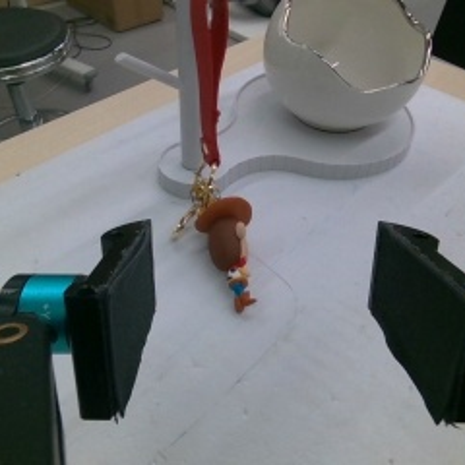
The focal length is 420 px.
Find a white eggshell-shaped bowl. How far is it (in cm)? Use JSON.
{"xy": [347, 49], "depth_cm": 39.0}
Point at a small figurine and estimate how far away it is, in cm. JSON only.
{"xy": [223, 217], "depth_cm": 27.2}
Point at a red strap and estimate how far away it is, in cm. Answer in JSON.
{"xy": [210, 30], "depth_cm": 23.8}
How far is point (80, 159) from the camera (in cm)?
35.1
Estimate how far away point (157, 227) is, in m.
0.303
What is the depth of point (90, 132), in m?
0.405
